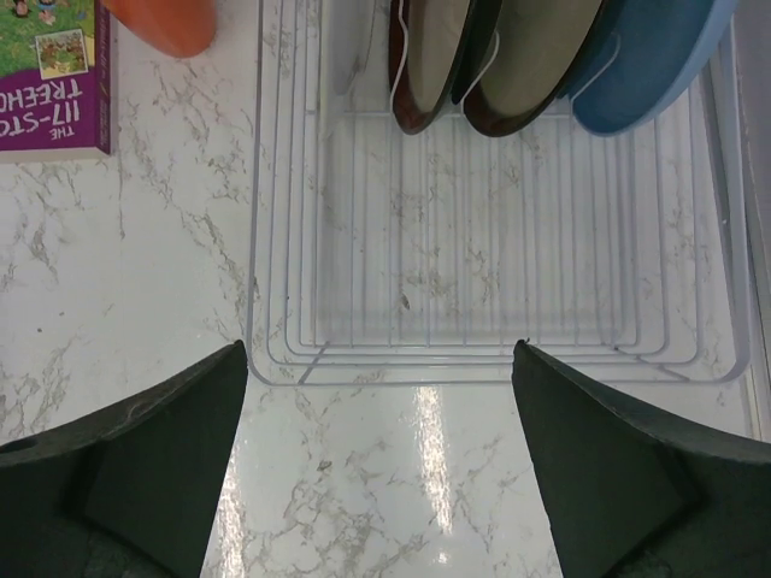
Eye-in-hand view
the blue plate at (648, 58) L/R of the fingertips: right
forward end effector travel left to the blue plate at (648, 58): 0.226 meters
